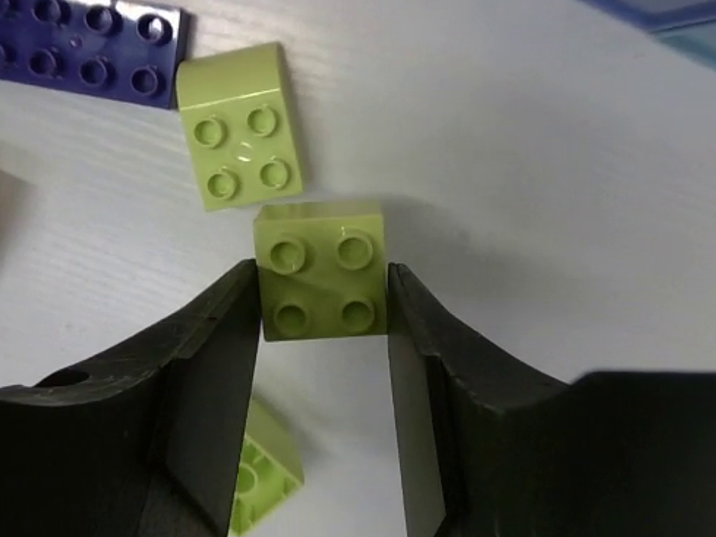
[request] Is this statement true or false: the pale yellow-green studded plastic brick at (233, 94) is not to the left of the dark purple-blue lego at (73, 40)?
a) false
b) true
[reply] b) true
[request] If the pale yellow-green studded plastic brick at (233, 94) is going to bump into the dark purple-blue lego at (73, 40) by moving sideways, it has to move which way in the picture, right or left?
a) right
b) left
[reply] b) left
